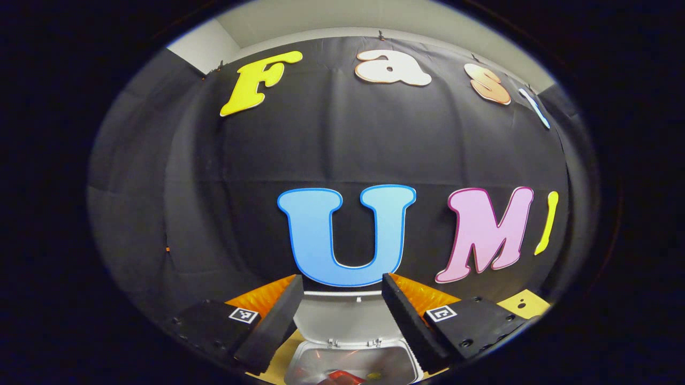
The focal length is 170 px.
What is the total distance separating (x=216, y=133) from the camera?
16.91 inches

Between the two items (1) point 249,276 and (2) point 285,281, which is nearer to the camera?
(2) point 285,281

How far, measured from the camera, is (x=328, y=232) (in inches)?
15.65

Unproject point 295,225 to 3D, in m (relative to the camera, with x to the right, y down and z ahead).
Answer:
(-0.117, 0.079, 0.406)

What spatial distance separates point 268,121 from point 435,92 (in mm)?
507

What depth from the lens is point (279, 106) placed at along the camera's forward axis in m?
0.41

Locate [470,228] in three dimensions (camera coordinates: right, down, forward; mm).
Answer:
(337, 93, 354)

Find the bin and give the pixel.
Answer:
[299, 369]

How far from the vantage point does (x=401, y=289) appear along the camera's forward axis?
103 millimetres

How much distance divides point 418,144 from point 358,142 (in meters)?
0.15

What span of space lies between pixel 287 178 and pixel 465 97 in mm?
619

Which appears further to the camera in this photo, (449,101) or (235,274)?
(235,274)

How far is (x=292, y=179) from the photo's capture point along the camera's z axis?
15.98 inches

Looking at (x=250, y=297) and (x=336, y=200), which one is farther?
(x=336, y=200)

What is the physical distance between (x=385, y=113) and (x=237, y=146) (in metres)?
0.43

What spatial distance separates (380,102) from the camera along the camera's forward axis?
38.3 centimetres

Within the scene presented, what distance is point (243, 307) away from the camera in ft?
0.23

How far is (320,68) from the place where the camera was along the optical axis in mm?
400
